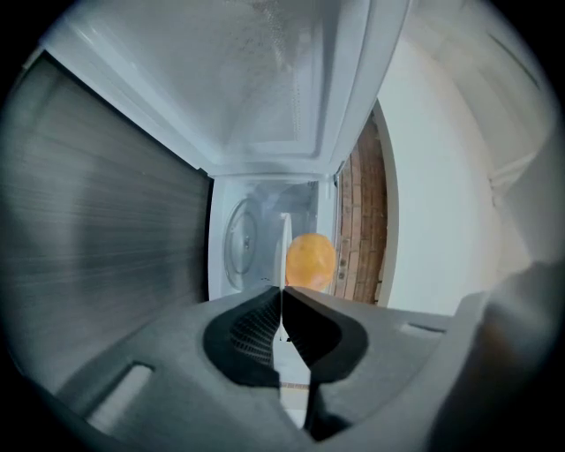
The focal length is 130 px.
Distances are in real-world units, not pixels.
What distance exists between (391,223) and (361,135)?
1.857 feet

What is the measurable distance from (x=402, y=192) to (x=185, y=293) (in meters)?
0.880

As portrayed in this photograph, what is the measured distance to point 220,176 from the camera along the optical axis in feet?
0.800

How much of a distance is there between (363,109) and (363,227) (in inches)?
27.31

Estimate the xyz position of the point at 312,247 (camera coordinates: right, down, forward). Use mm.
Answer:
(33, 27, 140)

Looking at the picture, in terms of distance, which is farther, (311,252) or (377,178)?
(377,178)

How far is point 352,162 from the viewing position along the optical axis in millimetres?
677

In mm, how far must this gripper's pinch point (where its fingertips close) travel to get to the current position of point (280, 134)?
155

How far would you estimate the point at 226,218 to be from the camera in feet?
0.881

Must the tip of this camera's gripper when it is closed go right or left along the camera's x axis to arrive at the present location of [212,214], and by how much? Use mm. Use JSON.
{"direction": "left", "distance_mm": 152}

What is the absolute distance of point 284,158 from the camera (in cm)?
17.5

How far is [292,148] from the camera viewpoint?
6.04 inches

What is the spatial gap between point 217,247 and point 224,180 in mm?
139

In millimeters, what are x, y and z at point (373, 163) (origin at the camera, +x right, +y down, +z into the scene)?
(542, -348, 656)

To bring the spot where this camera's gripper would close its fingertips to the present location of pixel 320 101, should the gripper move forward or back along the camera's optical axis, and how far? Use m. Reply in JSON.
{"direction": "back", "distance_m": 0.025}

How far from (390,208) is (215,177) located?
0.766m

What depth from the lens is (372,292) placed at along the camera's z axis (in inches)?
24.58

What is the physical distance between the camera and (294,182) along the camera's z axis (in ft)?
0.770

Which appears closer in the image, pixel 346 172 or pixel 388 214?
pixel 388 214

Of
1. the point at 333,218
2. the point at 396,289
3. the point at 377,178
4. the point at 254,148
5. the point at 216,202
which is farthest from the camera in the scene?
the point at 377,178

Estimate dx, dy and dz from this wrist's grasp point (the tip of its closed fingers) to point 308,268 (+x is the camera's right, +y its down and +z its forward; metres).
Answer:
(0.021, -0.002, 0.030)

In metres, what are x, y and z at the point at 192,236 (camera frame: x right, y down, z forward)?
(-0.178, 0.027, 0.236)

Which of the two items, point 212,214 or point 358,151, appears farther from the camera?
point 358,151

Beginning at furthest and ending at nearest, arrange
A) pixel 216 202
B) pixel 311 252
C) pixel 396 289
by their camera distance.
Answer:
pixel 396 289
pixel 216 202
pixel 311 252

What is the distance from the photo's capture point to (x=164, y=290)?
0.557 feet

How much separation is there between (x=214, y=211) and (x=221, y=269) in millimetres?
124

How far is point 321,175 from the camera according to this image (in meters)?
0.202
